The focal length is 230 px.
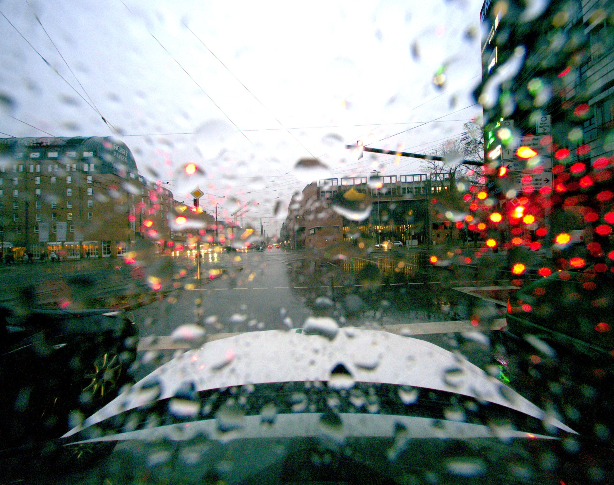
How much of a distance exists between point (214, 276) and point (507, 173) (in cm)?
1600

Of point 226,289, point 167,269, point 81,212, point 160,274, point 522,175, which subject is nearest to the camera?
point 226,289

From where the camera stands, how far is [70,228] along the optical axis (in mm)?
52571

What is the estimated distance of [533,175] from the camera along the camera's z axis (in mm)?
11812

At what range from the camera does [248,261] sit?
56.5m

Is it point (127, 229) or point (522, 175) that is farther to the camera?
point (127, 229)

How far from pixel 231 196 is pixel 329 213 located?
56.8 meters

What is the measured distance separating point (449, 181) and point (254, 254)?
162 feet

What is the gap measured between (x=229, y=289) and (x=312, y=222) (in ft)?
211

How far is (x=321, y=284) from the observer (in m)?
8.49

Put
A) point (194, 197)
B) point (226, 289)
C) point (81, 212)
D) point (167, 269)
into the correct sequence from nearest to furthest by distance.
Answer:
1. point (226, 289)
2. point (194, 197)
3. point (167, 269)
4. point (81, 212)

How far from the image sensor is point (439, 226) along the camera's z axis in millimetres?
77546

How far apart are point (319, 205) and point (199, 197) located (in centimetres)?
5752

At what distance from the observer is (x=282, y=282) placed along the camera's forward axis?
886cm

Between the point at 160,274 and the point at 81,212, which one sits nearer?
the point at 160,274

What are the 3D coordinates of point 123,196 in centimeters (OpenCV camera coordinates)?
(-4640, -1080, 5666)

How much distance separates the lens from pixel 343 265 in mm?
66254

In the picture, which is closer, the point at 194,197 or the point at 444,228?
the point at 194,197

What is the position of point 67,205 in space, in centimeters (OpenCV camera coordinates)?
(-5578, -810, 5251)

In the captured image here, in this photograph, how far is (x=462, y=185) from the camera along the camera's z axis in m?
13.3

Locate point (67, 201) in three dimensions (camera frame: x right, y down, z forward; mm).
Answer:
(-55787, -9037, 52528)

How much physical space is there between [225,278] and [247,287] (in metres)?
3.03

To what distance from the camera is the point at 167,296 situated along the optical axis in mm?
6714
